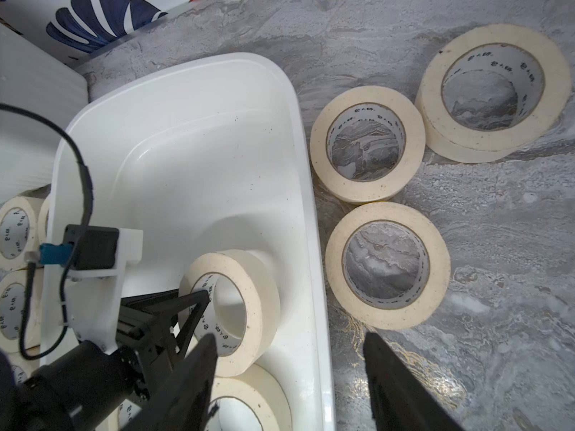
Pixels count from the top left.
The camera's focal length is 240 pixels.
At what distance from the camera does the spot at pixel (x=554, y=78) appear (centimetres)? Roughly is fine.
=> 21 centimetres
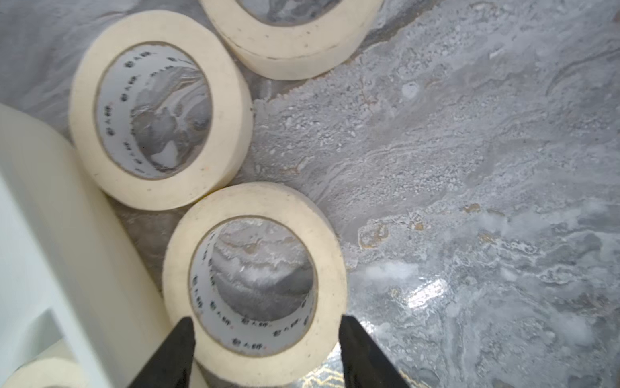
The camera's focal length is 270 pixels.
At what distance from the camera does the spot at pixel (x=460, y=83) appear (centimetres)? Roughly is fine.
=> 19 centimetres
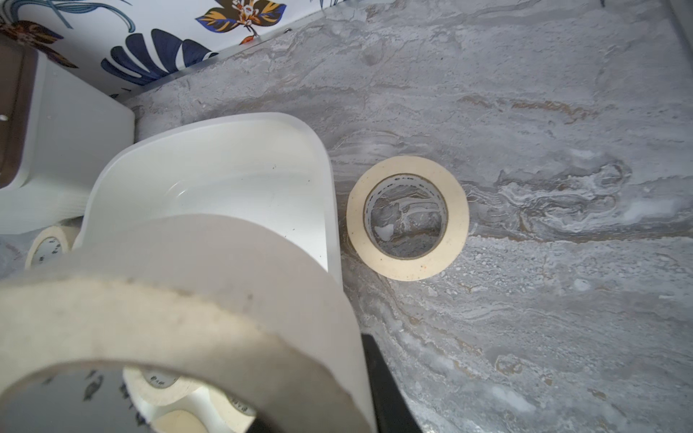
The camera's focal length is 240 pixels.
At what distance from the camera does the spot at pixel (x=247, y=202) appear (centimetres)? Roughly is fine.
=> 34 centimetres
